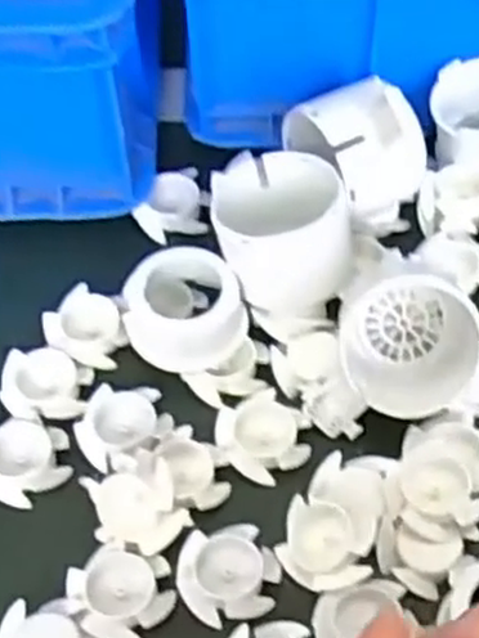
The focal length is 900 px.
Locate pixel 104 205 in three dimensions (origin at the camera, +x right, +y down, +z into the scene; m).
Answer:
(-0.067, -0.055, 0.468)

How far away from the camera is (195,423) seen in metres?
0.401

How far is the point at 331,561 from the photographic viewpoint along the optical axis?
352 millimetres

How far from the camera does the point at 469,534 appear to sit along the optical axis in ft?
1.177

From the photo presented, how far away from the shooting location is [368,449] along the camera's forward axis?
15.81 inches

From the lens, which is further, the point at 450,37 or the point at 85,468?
the point at 450,37

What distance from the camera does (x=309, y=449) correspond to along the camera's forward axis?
0.398m

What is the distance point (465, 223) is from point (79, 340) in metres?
0.198

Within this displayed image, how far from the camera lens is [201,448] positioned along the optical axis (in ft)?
1.281

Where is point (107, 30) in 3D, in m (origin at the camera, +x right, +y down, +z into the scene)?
(-0.053, -0.116, 0.392)

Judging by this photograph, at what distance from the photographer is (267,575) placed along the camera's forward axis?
353 millimetres

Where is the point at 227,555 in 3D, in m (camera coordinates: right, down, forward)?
(-0.005, 0.098, 0.364)

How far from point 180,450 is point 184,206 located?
0.140 m

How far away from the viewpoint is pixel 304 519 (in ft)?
1.200

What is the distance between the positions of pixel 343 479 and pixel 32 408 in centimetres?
14.1

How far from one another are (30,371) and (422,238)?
0.205 meters

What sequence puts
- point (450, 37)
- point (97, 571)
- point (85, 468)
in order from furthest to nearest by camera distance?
point (450, 37)
point (85, 468)
point (97, 571)

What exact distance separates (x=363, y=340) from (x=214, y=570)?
124 millimetres

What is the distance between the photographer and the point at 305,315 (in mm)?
425

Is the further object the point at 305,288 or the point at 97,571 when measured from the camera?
the point at 305,288

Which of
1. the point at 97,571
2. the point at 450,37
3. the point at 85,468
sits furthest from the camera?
the point at 450,37

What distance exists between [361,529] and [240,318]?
119 mm
